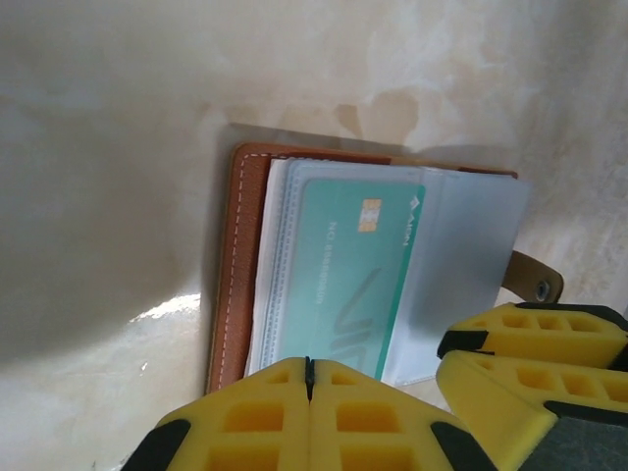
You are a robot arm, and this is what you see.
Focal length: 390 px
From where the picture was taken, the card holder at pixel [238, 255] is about 0.107 m away.
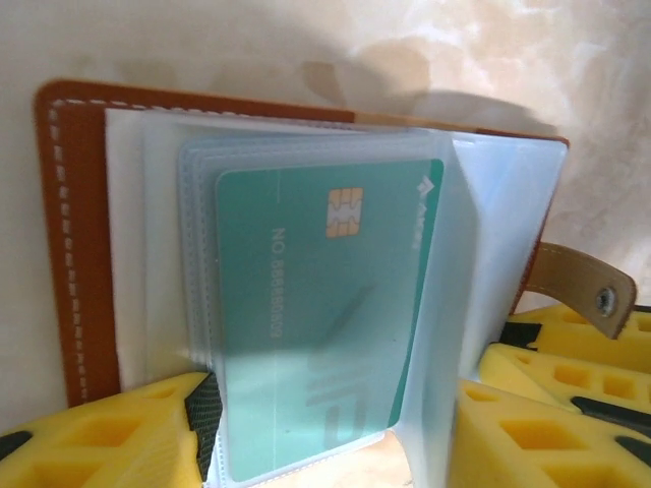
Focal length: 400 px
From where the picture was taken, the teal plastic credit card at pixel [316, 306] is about 0.095 m away.
